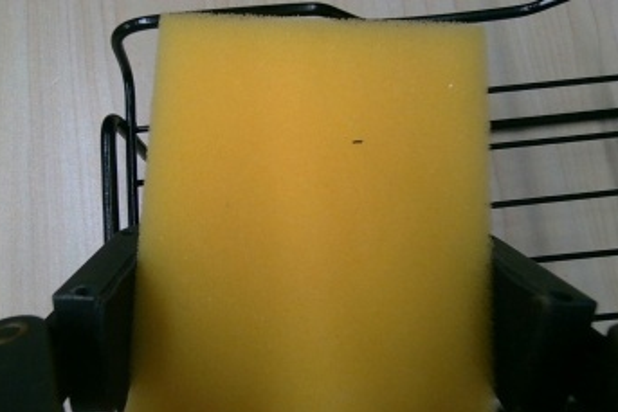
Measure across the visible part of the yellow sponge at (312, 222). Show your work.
Physical size ≈ 6.8 cm
Edges: (141, 222), (487, 222)
Size in the image = 487 - 141 = 346 px
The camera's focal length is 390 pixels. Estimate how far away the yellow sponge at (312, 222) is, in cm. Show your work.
Distance = focal length * physical size / size in the image = 390 * 6.8 / 346 = 7.7 cm
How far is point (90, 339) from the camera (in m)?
0.06
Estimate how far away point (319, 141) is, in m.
0.07
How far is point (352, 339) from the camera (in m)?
0.08
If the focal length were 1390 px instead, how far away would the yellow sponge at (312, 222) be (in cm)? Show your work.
Distance = focal length * physical size / size in the image = 1390 * 6.8 / 346 = 27.3 cm
